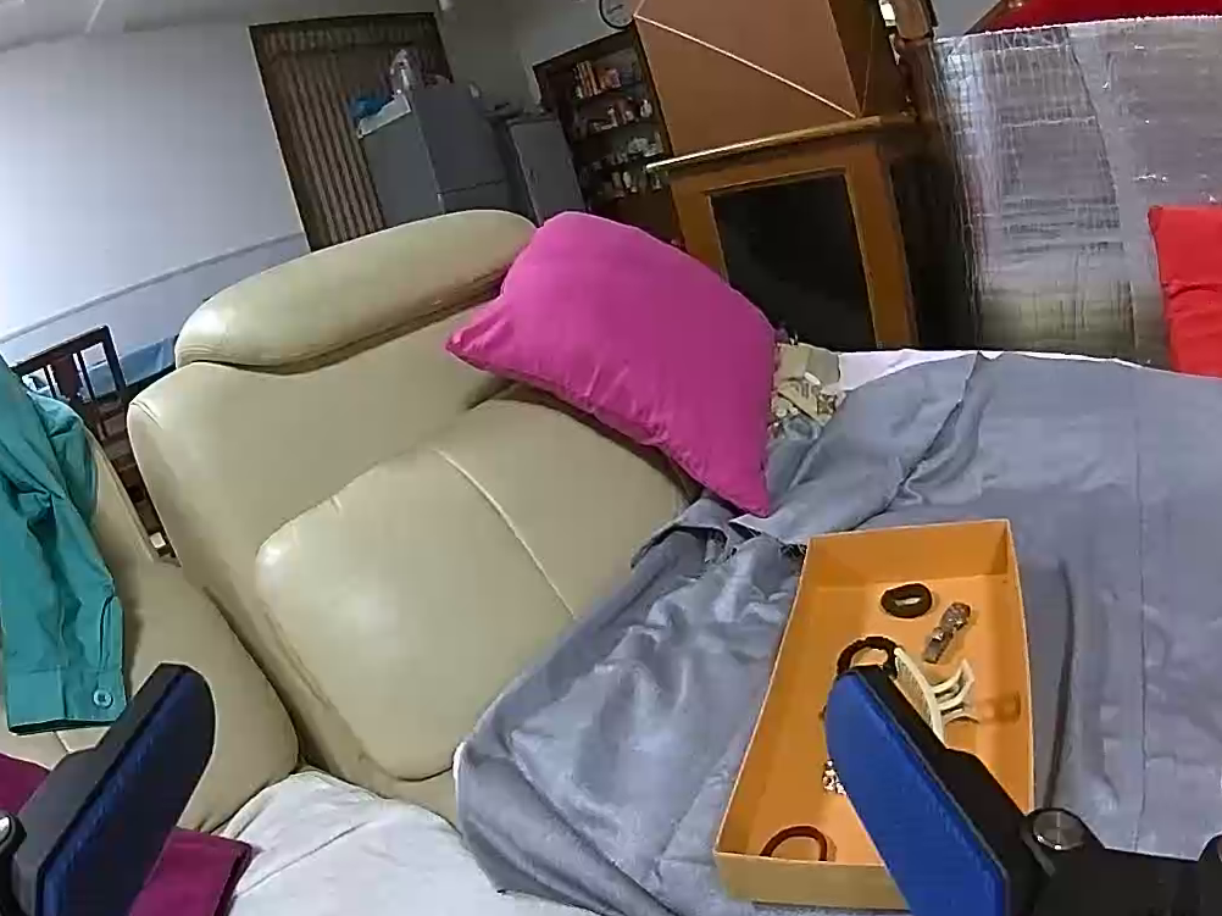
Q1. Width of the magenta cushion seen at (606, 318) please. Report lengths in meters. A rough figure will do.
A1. 0.36

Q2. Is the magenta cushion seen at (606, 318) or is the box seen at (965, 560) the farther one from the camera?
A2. magenta cushion

